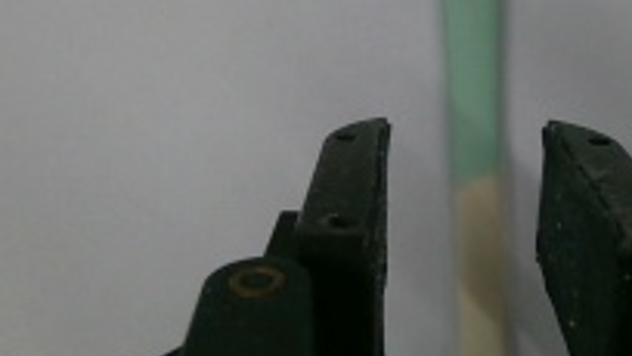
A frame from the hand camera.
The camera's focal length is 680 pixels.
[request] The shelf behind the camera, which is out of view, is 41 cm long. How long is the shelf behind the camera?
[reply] 41 cm
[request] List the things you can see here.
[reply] Black gripper fingers, a green and tan stick-like object, a pale grey surface
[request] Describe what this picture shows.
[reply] Two dark gripper fingers are open on either side of a thin, blurry strip that is green at the top and tan at the bottom, against a plain pale grey surface.
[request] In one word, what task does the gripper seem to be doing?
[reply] Grasping
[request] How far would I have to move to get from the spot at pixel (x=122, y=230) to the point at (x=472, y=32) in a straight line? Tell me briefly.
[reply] The distance is about 3.6 inches.
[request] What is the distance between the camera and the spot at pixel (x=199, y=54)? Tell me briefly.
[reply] I'd estimate 6.4 inches.
